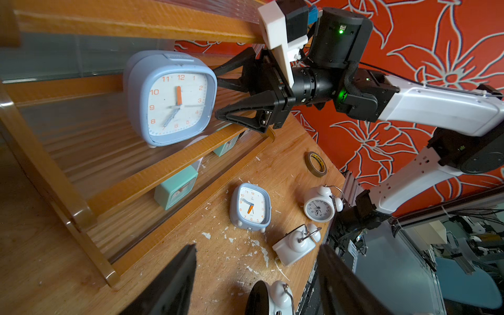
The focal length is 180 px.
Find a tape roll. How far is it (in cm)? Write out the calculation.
Pixel: (316, 163)
Edges: (308, 152), (322, 176)
Apparent size = √((322 - 308)² + (176 - 152)²) = 28 px
Physical size ≈ 9.9 cm
Distance = focal length · physical size / apparent size = 180 · 9.9 / 28 = 63.6 cm
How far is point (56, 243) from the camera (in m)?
0.23
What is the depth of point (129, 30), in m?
0.10
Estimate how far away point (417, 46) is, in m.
0.57
